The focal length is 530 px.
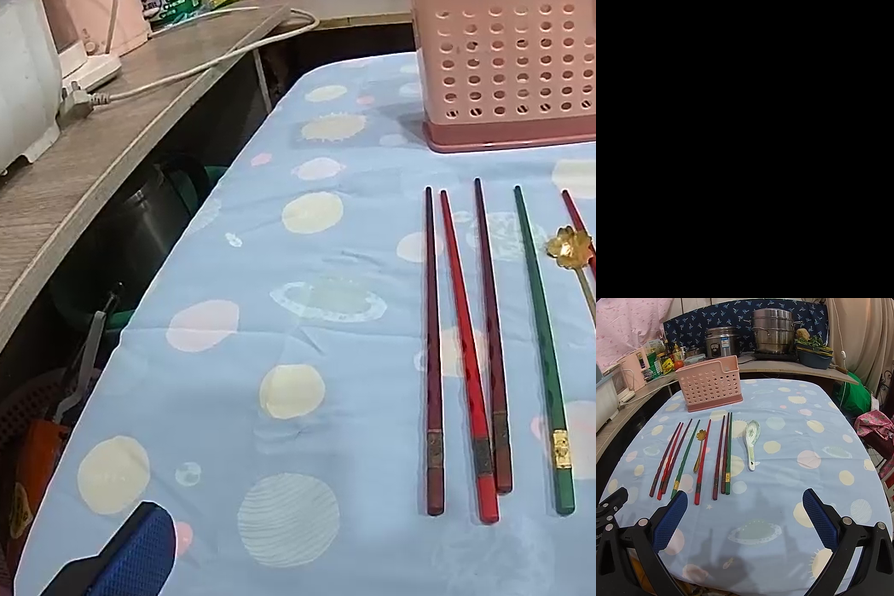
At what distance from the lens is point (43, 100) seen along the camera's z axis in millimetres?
420

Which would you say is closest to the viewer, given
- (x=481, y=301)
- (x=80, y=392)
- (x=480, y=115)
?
(x=481, y=301)

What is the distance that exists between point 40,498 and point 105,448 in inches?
7.58

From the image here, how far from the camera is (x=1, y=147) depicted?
39.0 centimetres

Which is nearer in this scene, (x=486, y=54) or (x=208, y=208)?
(x=486, y=54)

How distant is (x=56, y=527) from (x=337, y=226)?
0.863 feet

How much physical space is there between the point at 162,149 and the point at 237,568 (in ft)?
2.00

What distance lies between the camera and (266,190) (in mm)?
420

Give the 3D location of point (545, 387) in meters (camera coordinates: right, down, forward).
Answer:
(0.120, 0.043, 0.232)

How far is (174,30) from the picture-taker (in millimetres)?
705

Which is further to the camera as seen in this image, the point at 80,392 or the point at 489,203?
the point at 80,392

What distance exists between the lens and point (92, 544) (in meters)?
0.23

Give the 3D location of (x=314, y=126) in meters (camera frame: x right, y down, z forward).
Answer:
(0.012, -0.166, 0.491)

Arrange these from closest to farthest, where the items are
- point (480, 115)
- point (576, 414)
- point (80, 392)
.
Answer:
point (576, 414) → point (480, 115) → point (80, 392)

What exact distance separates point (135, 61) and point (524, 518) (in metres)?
0.67

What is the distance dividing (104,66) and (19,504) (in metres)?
0.48

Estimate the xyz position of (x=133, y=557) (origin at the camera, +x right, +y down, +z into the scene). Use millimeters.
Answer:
(-35, 50, 91)

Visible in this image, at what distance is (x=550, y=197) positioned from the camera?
1.098ft

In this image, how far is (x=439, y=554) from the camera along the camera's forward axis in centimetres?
19.1

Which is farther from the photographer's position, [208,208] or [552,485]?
[208,208]

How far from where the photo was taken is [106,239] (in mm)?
608

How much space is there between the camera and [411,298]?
0.977 ft

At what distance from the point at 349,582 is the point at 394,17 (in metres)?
0.68
